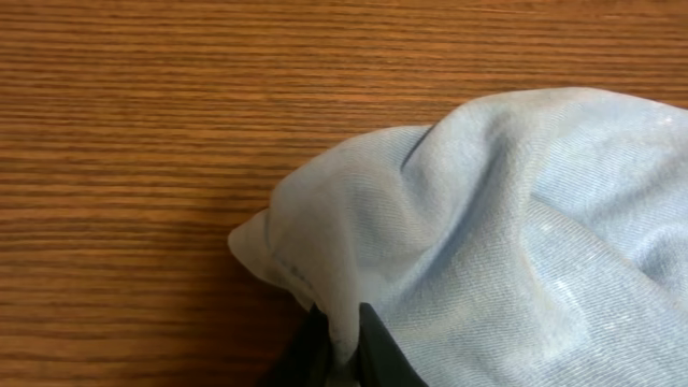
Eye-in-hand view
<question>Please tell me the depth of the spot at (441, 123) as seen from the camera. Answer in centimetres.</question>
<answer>11.1 centimetres</answer>
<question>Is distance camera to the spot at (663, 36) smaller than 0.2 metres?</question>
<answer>yes</answer>
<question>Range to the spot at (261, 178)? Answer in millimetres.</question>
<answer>110 millimetres</answer>
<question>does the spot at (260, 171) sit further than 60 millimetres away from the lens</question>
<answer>yes</answer>
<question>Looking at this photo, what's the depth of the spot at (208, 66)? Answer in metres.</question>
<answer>0.119 metres</answer>
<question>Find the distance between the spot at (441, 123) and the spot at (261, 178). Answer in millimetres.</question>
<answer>60 millimetres</answer>
